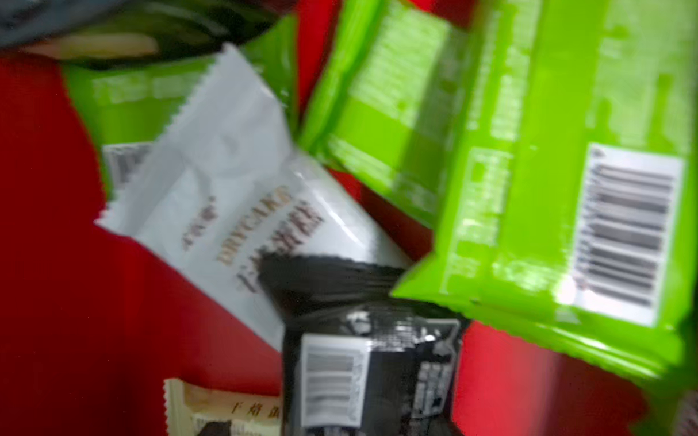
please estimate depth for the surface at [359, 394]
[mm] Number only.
88
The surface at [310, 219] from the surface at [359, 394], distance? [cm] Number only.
3.9
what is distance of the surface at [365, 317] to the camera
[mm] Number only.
84
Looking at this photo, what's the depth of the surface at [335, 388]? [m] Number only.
0.088
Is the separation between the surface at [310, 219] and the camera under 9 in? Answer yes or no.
yes
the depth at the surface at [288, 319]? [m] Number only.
0.087
